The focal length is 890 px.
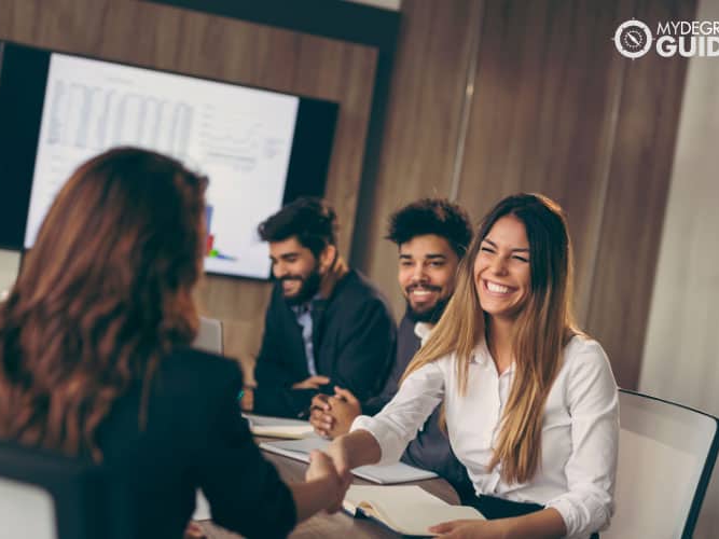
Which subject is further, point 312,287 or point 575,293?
point 575,293

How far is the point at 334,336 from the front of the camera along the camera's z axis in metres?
3.46

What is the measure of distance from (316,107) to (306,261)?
119cm

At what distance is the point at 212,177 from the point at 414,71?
1193mm

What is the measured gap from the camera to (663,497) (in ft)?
7.12

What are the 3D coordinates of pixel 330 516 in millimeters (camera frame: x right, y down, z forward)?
(-58, 492, 1771)

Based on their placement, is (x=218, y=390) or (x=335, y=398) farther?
(x=335, y=398)

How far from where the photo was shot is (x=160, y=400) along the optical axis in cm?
111

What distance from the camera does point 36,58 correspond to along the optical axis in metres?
4.02

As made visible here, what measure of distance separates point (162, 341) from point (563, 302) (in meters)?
1.17

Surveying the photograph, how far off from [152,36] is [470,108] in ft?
5.39

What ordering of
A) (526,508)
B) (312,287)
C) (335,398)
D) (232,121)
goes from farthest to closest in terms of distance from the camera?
(232,121)
(312,287)
(335,398)
(526,508)

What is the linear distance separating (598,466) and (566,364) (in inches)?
10.0

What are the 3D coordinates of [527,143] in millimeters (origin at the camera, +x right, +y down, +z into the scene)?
(898, -671, 4772)

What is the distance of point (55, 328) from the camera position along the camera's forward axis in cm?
110

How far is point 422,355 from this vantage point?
2.25 metres

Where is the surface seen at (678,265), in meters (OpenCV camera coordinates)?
(1.73, -0.02, 4.87)

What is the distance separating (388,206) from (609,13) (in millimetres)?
1594

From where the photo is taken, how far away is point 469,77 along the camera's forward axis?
4.64m

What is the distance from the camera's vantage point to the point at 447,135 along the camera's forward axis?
466 centimetres

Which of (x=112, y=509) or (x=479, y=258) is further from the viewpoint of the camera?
(x=479, y=258)

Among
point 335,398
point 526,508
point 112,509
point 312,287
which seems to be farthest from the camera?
point 312,287

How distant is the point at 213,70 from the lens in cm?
430
